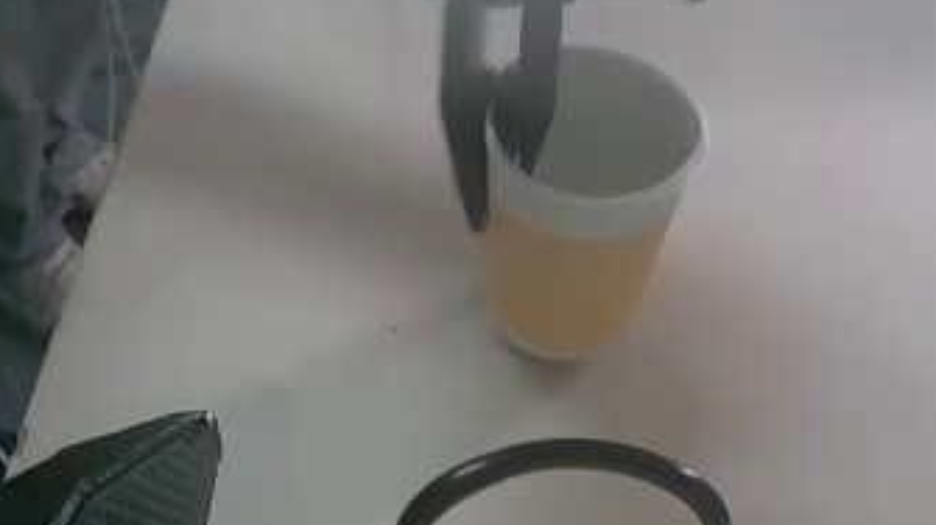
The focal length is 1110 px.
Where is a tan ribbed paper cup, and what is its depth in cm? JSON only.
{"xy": [574, 238], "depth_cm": 34.5}
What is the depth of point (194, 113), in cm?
44.4
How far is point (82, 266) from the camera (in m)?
0.385
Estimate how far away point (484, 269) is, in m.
0.399
